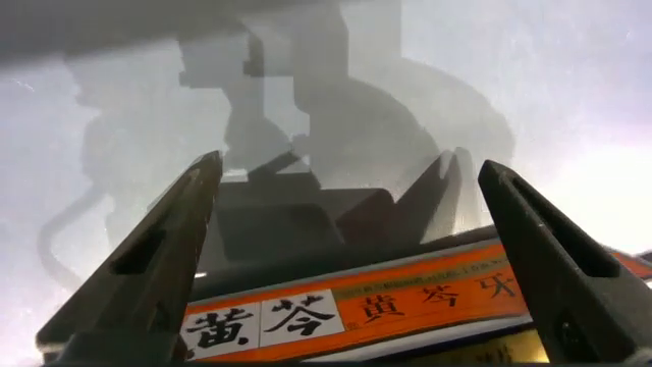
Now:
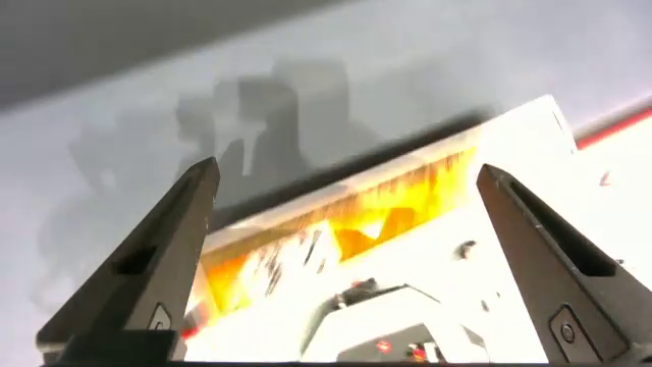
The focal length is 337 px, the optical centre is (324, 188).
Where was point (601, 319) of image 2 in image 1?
on the gripper
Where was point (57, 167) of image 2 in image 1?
out of view
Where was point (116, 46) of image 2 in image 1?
out of view
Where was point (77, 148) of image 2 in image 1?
out of view
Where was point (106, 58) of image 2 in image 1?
out of view
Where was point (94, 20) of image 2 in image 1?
out of view
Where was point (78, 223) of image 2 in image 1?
out of view
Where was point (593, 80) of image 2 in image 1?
out of view
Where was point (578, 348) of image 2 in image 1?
on the gripper
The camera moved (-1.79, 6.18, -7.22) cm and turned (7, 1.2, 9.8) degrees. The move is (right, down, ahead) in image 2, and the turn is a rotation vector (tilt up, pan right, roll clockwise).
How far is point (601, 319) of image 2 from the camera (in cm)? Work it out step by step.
In image 1: it moves with the camera, so can't triangulate
Depth by eye ≈ 7.0 cm
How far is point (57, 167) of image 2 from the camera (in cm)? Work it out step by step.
In image 1: out of view, so can't triangulate
Depth by eye ≈ 18.1 cm
